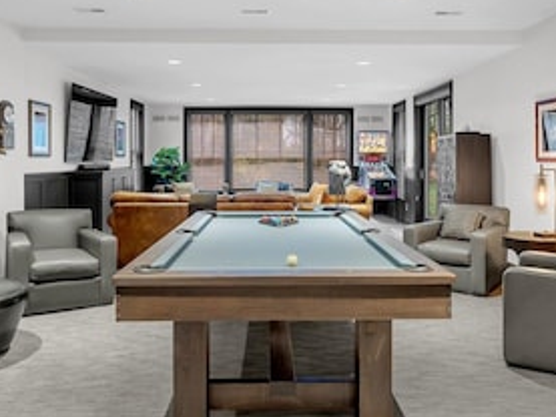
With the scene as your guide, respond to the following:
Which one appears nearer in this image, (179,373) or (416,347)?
(179,373)

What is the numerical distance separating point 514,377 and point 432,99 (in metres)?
6.72

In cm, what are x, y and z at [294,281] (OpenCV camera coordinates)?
(6, 28, 235)

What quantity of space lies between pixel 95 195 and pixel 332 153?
270 inches

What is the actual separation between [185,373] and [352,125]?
10.6 metres

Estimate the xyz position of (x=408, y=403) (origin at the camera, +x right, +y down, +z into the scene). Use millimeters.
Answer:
(673, 996, 3146)

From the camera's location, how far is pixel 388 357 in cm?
271

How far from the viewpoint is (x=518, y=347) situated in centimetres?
363

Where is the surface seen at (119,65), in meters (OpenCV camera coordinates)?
(-1.98, -1.81, 7.28)

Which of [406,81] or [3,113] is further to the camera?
[406,81]

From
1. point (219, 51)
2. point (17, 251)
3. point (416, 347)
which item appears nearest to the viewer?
point (416, 347)

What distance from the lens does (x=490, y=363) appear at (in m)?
3.75

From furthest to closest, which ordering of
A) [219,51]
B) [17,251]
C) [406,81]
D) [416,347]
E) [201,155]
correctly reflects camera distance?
[201,155] → [406,81] → [219,51] → [17,251] → [416,347]

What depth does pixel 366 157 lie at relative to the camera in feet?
41.7

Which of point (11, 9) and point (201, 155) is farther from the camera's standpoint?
point (201, 155)

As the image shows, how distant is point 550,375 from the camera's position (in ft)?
11.6

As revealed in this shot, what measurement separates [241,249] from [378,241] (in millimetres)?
771

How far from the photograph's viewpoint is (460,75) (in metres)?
8.10

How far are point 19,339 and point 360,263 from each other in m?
2.74

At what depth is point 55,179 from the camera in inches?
264

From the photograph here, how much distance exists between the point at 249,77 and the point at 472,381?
5934mm

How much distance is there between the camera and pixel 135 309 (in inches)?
92.9

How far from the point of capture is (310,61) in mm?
7019
